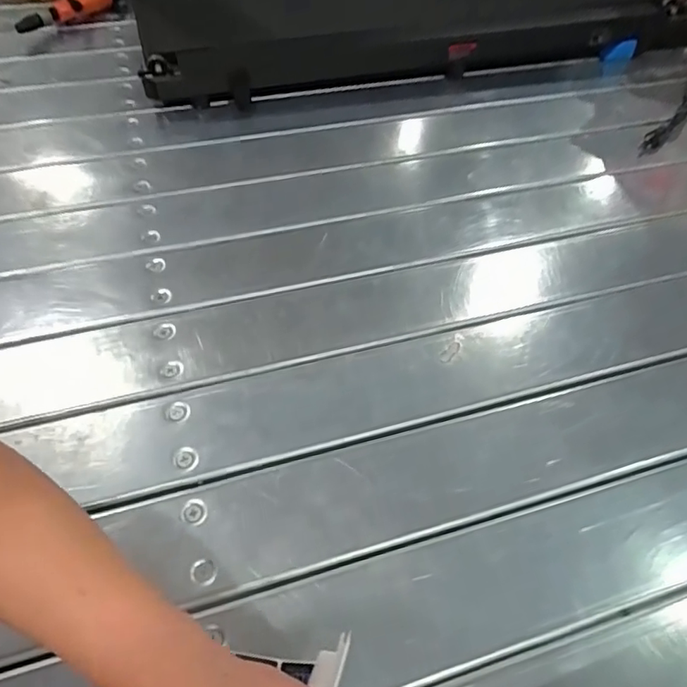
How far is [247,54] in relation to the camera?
0.81 m

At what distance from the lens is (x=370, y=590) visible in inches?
17.31

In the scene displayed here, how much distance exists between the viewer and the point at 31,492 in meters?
0.27

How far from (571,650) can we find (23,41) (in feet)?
3.83

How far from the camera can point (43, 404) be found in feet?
1.82

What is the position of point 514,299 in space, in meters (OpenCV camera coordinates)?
(0.199, -0.052, 0.650)

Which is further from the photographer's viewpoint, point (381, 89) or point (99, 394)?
point (381, 89)

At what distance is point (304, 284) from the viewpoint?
24.84 inches

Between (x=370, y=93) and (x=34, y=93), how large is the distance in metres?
0.55

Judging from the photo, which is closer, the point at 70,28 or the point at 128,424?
the point at 128,424

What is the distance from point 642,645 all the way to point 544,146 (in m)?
0.70

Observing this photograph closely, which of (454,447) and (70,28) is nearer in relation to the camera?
(454,447)

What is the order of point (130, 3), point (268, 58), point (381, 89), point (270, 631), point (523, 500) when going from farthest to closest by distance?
1. point (130, 3)
2. point (381, 89)
3. point (268, 58)
4. point (523, 500)
5. point (270, 631)

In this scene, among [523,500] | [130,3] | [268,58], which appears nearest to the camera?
[523,500]

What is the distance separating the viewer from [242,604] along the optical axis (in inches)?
16.83

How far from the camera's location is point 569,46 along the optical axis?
1.01m

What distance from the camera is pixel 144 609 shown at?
26.4 cm

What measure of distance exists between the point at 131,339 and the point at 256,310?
0.14 m

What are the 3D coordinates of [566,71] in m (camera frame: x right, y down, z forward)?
(0.412, -0.505, 1.029)

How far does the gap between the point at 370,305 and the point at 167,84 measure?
0.49 metres

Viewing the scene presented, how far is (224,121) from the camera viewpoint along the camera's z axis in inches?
32.28

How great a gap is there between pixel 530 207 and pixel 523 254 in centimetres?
9.8

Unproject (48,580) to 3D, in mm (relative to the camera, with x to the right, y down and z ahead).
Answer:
(-138, 111, 254)
